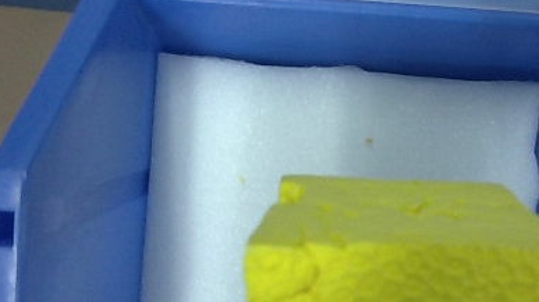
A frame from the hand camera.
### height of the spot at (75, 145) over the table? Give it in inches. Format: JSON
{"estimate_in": 4.2}

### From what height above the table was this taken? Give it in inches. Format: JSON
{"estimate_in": 12.3}

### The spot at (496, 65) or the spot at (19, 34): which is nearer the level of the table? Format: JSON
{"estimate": "spot at (19, 34)"}

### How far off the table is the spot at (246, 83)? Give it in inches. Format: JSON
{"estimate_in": 1.3}

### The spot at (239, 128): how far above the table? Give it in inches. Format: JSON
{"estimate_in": 1.3}

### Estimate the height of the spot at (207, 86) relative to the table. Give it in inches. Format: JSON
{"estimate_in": 1.3}

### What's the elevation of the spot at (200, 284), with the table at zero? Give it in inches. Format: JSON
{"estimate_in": 1.3}

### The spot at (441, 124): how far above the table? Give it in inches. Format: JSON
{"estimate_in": 1.3}

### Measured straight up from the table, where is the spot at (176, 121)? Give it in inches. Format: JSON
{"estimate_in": 1.3}

